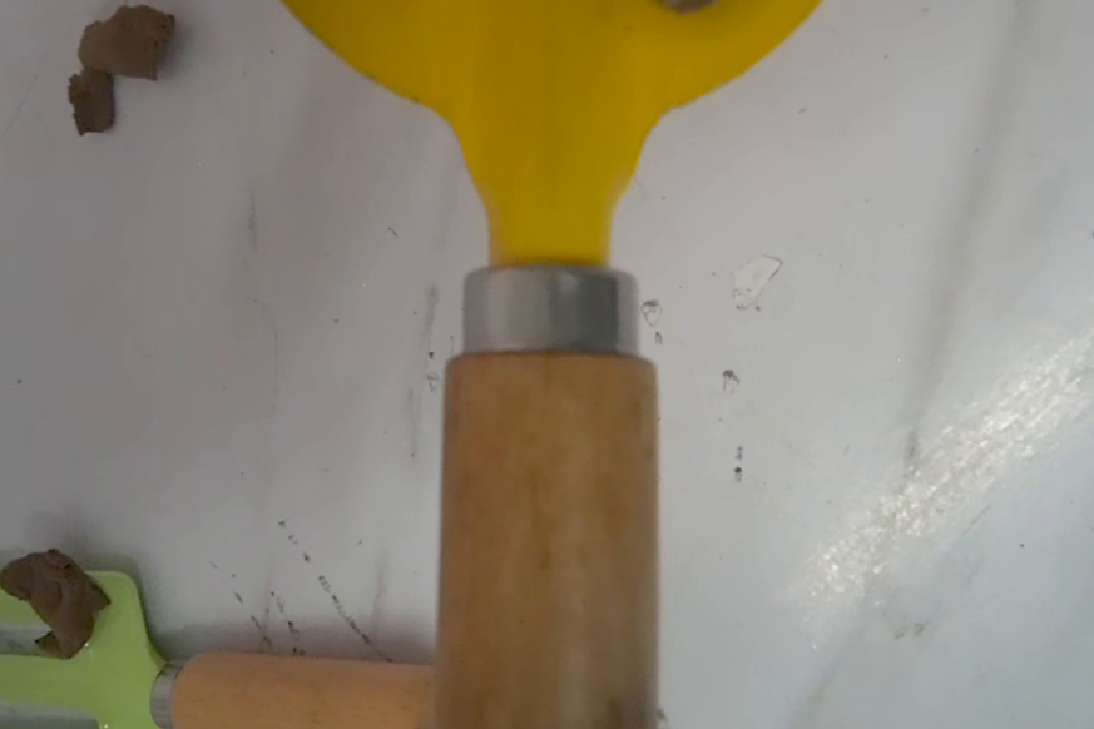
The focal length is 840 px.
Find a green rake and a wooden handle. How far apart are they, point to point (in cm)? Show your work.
Green rake: pixel (67, 682), depth ≈ 26.1 cm
Wooden handle: pixel (549, 566), depth ≈ 7.6 cm
Gap across the image ≈ 17.1 cm
Depth gap = 26.1 - 7.6 = 18.5 cm
Total distance = √(gap across the image² + depth gap²) = √(17.1² + 18.5²) = 25.2 cm
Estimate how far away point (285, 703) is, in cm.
22.6
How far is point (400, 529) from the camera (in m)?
0.23
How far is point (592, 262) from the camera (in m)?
0.09
